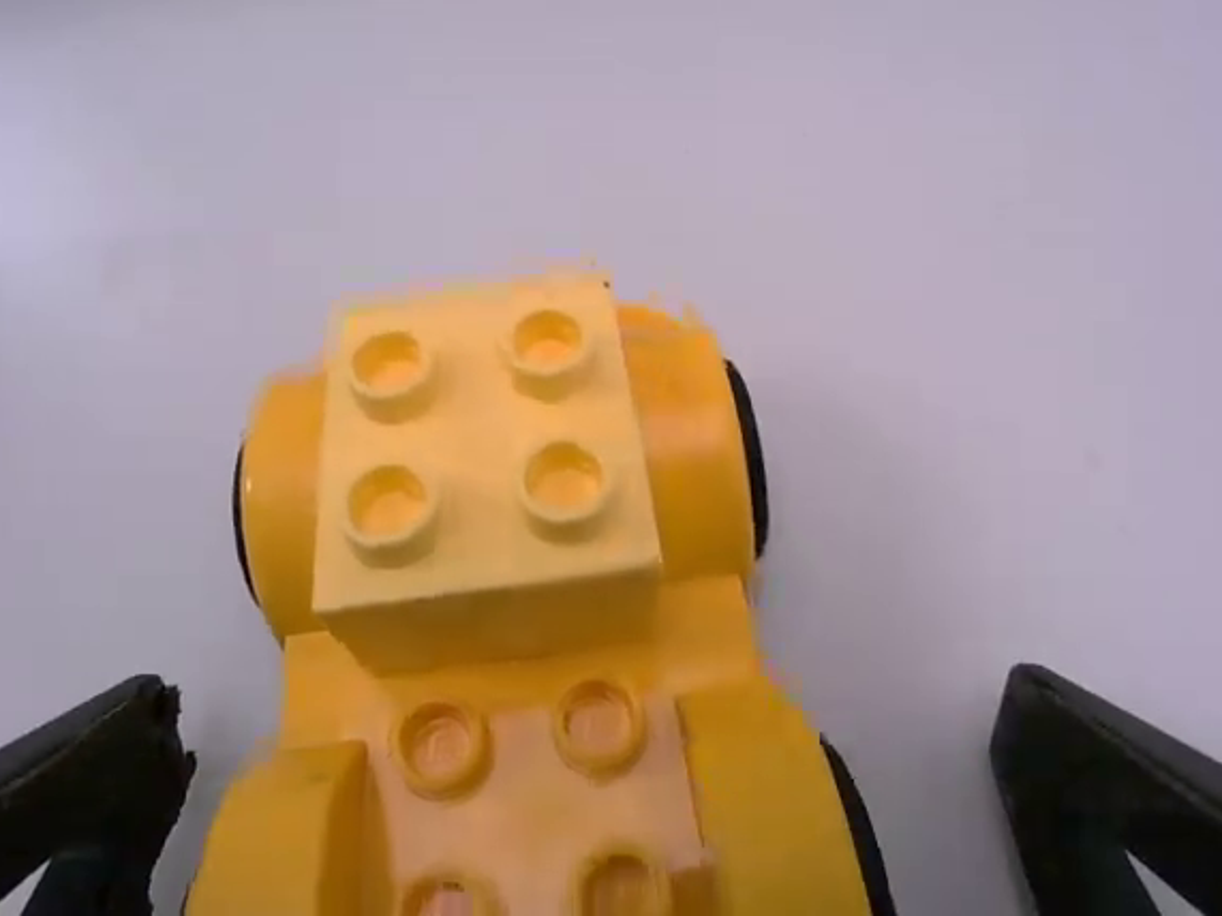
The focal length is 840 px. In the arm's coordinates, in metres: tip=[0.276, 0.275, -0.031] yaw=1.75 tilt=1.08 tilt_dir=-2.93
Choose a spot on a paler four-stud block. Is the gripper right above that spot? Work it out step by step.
Paler four-stud block: at (484, 446)
Going straight down, the gripper lands at: (588, 719)
Offset right in the image: about -0.009 m
Offset up in the image: about 0.019 m
Image right, in the arm's axes = (cos(yaw), sin(yaw)) = (cos(1.75), sin(1.75)) = (-0.178, 0.984)
Image up, in the arm's axes = (-sin(yaw), cos(yaw)) = (-0.984, -0.178)
Move = offset right * image right + offset up * image up = -0.009 * (-0.178, 0.984) + 0.019 * (-0.984, -0.178) = (-0.017, -0.012) m
New position = tip + move = (0.276, 0.275) + (-0.017, -0.012) = (0.259, 0.263) m
Distance to move = sqrt((-0.017)^2 + (-0.012)^2) = 0.021 m
Lined up (within 0.02 m)? 0.021 >= 0.02, so no
